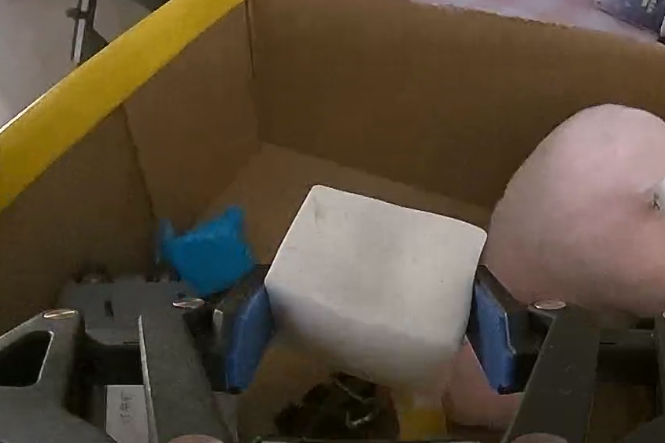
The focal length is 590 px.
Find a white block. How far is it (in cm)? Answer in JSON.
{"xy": [376, 273], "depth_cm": 12.9}
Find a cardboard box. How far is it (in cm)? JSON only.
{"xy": [419, 81], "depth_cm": 26.8}
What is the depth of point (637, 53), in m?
0.218
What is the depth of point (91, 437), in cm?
5.4
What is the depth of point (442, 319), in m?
0.120
